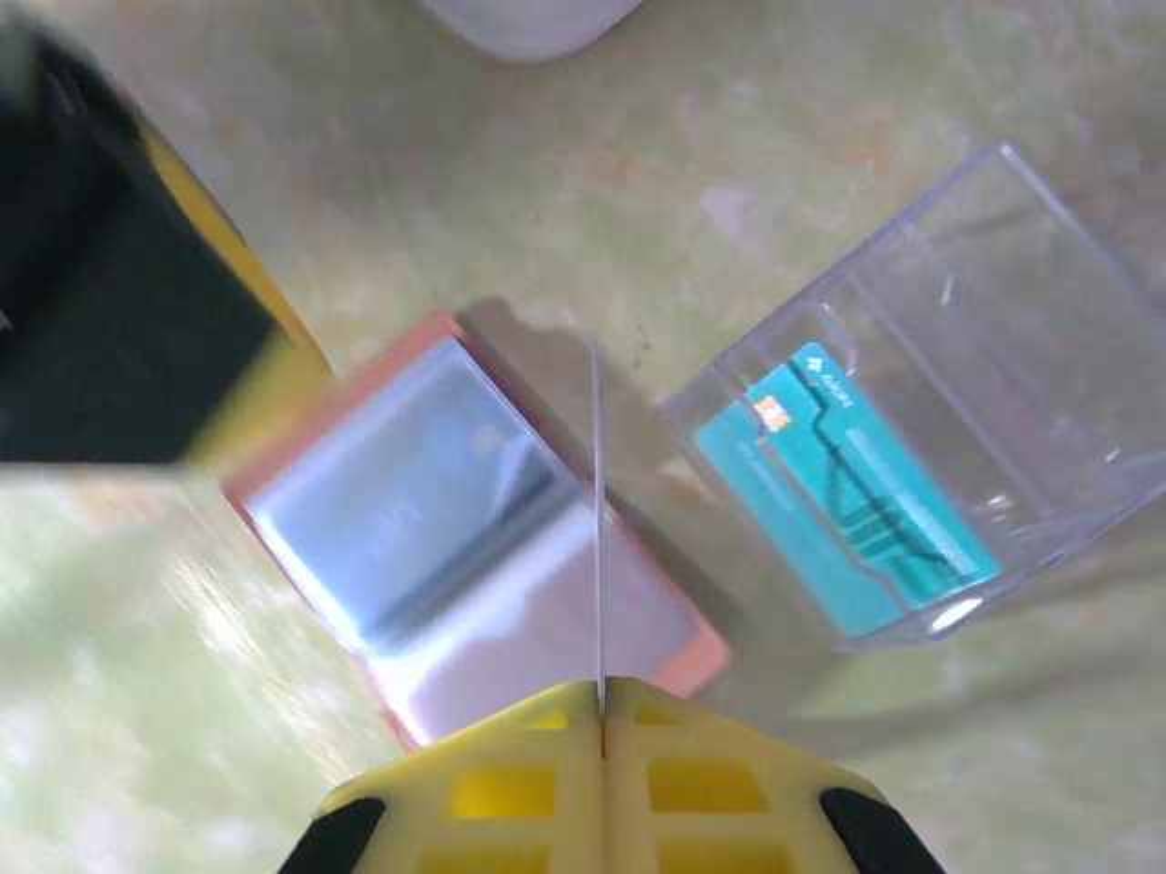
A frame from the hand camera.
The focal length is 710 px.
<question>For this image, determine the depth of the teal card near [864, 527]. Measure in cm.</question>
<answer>21.8</answer>
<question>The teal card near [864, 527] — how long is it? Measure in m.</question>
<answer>0.086</answer>
